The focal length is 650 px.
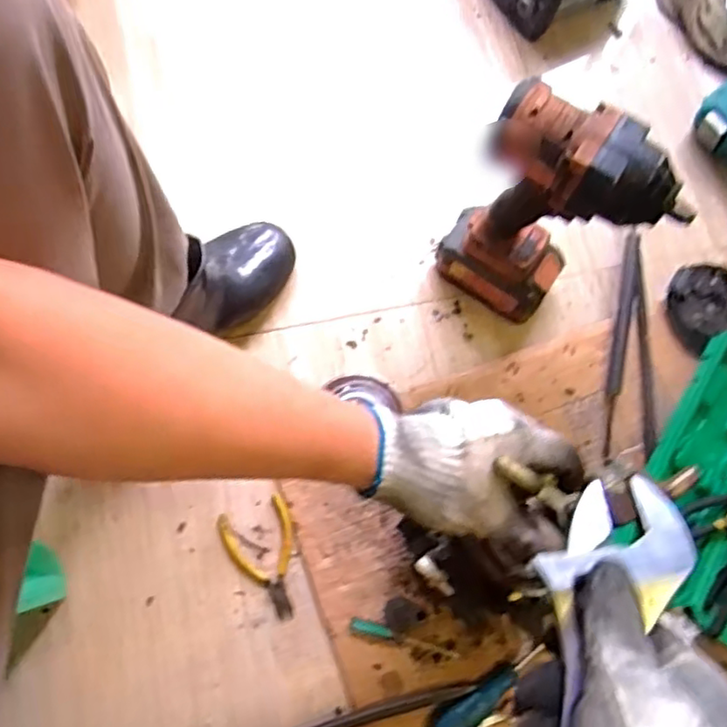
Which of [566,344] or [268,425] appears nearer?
[268,425]

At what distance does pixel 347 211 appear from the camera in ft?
4.781

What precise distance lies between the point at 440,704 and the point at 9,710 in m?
0.406

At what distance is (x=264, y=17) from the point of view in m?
1.165

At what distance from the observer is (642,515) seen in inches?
12.74

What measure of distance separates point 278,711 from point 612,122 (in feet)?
1.960

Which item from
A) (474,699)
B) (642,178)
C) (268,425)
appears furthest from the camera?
(474,699)

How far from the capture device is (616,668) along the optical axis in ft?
0.873

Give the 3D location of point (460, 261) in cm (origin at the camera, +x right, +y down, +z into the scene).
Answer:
(10.7, -11.2, 71.7)

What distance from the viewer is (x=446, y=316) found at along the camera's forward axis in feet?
2.487

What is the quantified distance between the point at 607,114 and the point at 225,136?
102.1cm

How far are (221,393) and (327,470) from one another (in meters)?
0.077

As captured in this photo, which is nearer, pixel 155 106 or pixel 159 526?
pixel 159 526

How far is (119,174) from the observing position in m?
0.388

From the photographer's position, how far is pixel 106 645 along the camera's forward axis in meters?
0.638

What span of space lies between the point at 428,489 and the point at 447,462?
0.019 metres

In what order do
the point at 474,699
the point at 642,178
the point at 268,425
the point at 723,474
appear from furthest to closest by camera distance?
the point at 723,474, the point at 474,699, the point at 642,178, the point at 268,425

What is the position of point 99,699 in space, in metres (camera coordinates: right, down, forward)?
(-0.253, 0.322, 0.623)

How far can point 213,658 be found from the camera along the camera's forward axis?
63.4 centimetres

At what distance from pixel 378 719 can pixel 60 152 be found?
55.9cm

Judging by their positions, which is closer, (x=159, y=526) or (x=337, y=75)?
(x=159, y=526)

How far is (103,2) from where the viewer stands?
37.71 inches

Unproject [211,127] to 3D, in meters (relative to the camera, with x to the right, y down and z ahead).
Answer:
(-0.315, -0.491, 1.352)
